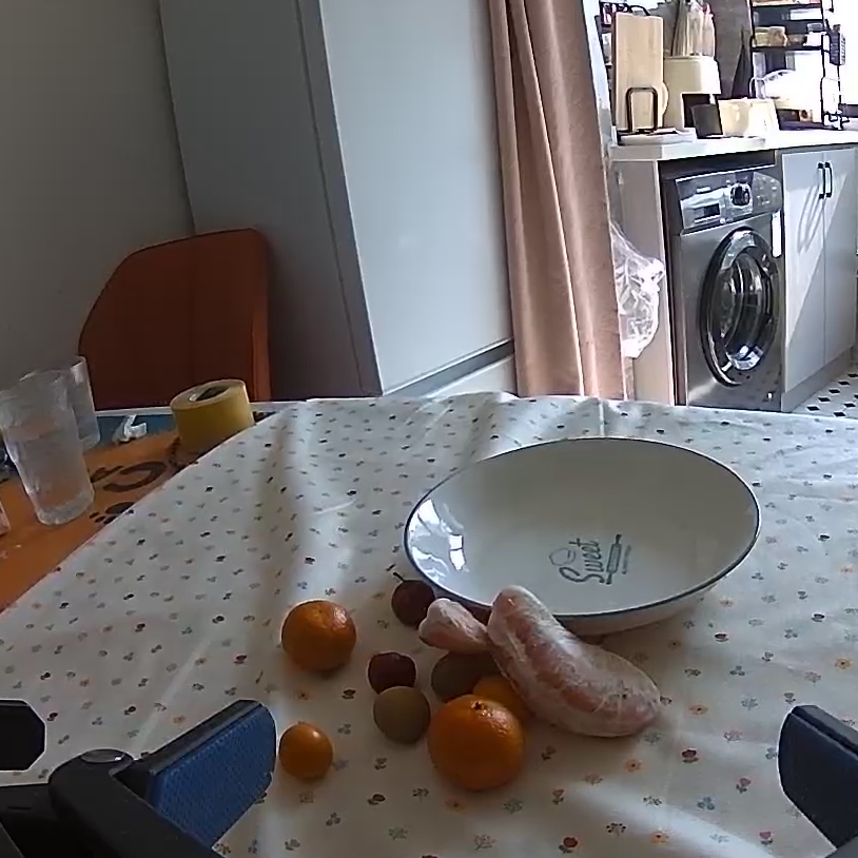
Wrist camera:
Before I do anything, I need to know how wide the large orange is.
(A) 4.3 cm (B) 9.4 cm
A
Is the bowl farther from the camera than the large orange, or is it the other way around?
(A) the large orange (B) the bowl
B
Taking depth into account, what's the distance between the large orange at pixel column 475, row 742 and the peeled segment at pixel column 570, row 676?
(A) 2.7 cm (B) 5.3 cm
B
